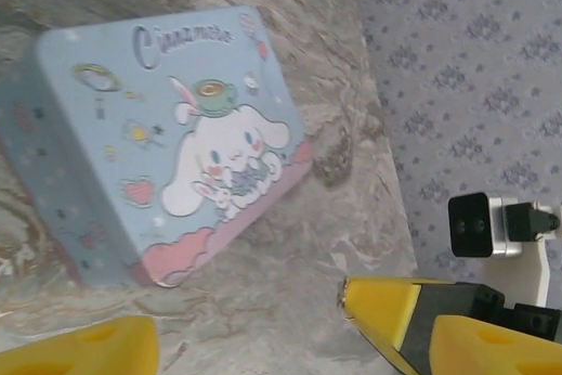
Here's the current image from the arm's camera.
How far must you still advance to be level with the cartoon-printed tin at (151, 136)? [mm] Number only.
133
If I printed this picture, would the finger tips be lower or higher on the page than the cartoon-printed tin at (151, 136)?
lower
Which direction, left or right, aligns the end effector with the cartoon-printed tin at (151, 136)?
left
